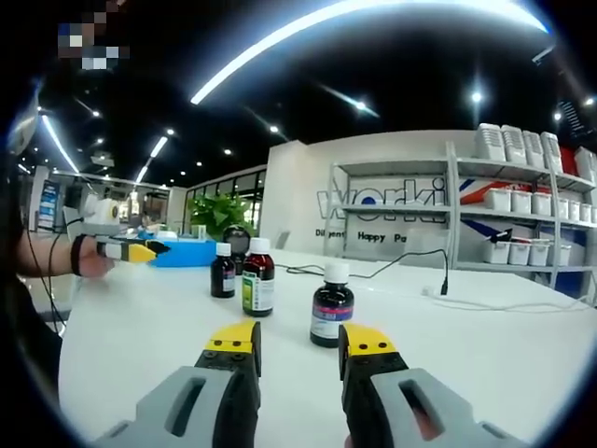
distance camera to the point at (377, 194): 2650 millimeters
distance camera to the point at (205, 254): 559 millimeters
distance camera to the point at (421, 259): 1545 millimeters
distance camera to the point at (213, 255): 580 millimeters
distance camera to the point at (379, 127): 2643 millimeters
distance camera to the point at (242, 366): 64 millimeters
